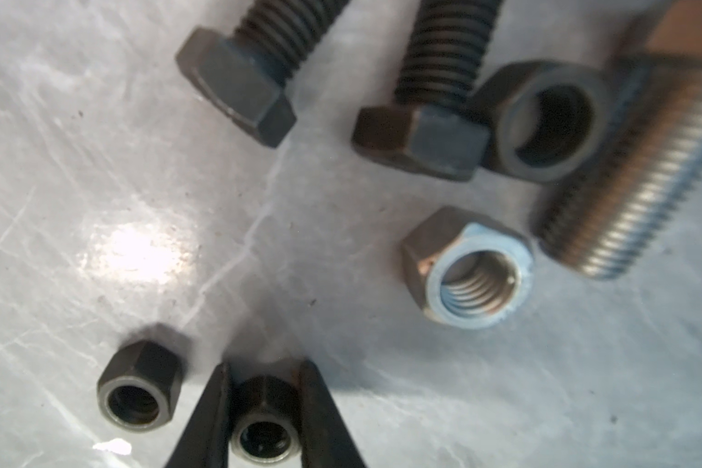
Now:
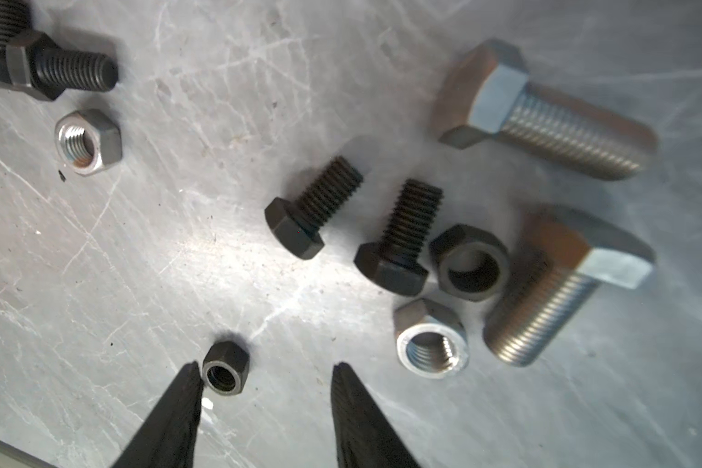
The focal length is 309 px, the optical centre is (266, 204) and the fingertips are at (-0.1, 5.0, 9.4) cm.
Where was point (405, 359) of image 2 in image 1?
[438, 305]
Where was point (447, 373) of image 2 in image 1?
[501, 314]
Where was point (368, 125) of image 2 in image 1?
out of view
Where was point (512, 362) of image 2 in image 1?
[600, 272]
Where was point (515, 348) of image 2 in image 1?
[607, 247]
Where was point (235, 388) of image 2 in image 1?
[160, 415]
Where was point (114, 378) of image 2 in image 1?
out of view
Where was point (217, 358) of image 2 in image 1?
[122, 373]
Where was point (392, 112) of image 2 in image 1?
out of view
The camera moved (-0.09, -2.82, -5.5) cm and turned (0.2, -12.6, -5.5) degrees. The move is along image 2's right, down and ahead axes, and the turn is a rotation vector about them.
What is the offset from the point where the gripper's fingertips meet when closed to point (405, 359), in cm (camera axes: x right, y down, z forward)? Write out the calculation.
Match in image 1: (438, 305)
Lens distortion: small
With the camera's turn undone = (438, 305) rotated by (-0.2, 12.6, 5.5) degrees = (528, 345)
Disparity in x = 528 - 405 = 123 px
Pixels from centre = 528 - 266 = 262 px
Depth = (focal length · move right - pixels from centre · move ahead) / disparity = (309 · (-0.09) - 262 · (-5.5)) / 123 = (-27.81 - (-1441)) / 123 = 1413.19 / 123 = 11.5 cm
Right of the camera ≈ 5.2 cm
Down from the camera ≈ 5.4 cm
Offset = (right, down, depth) - fingertips = (5.2, 5.4, 11.5) - (-0.1, 5.0, 9.4) = (5.3, 0.4, 2.1) cm
Between the fingers? no
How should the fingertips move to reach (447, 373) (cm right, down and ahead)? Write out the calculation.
Match in image 1: (501, 314)
Lens distortion: small
With the camera's turn undone = (501, 314) rotated by (-0.2, 12.6, 5.5) degrees = (617, 371)
Disparity in x = 617 - 447 = 170 px
Pixels from centre = 617 - 266 = 351 px
Depth = (focal length · move right - pixels from centre · move ahead) / disparity = (309 · (-0.09) - 351 · (-5.5)) / 170 = (-27.81 - (-1930.5)) / 170 = 1902.69 / 170 = 11.2 cm
Right of the camera ≈ 6.6 cm
Down from the camera ≈ 5.8 cm
Offset = (right, down, depth) - fingertips = (6.6, 5.8, 11.2) - (-0.1, 5.0, 9.4) = (6.7, 0.8, 1.8) cm
Between the fingers? no
